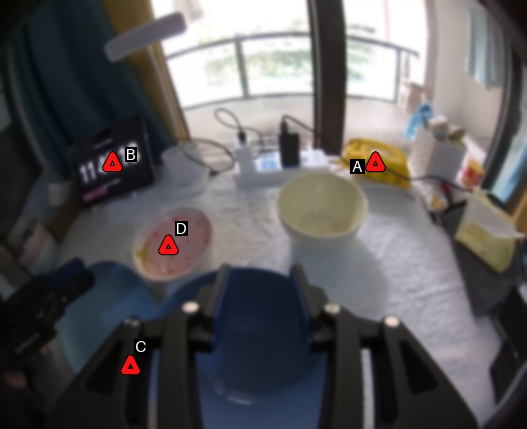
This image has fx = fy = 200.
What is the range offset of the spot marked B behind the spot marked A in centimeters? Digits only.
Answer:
7.5
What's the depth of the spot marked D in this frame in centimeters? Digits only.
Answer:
28.8
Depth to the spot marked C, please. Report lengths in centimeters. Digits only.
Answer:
4.1
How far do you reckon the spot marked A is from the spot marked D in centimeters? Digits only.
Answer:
36.7
